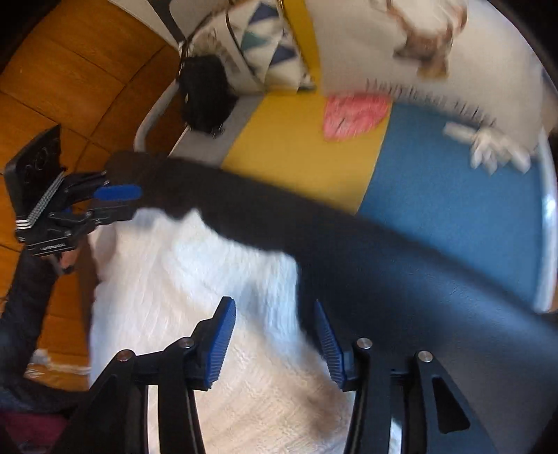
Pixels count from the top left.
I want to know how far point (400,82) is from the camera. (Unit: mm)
231 mm

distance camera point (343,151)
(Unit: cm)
36.2 cm

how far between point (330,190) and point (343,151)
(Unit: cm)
8.5 cm

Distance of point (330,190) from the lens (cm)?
35.7 cm

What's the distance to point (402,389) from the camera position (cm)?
6.0 cm

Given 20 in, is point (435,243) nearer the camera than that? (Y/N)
Y

